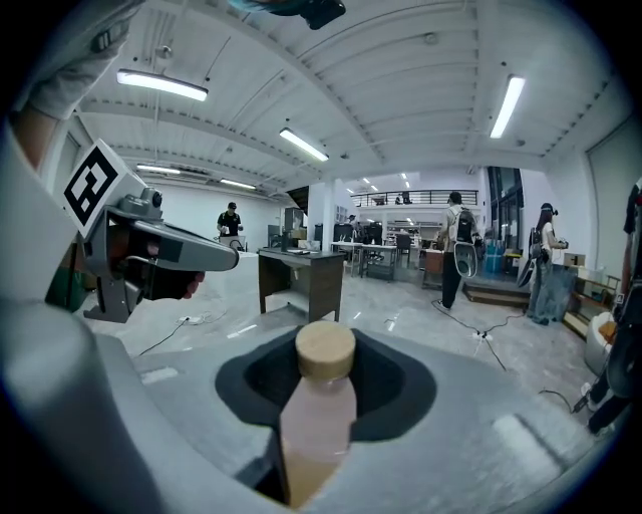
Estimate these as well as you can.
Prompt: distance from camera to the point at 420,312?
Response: Its depth is about 173.5 cm.

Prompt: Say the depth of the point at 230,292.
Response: About 195.0 cm.

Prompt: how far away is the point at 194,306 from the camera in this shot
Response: Somewhere near 146.2 cm.

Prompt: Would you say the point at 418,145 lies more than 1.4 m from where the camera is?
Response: yes

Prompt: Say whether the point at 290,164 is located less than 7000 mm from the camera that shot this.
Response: yes

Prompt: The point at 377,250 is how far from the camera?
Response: I'd say 334.9 cm.

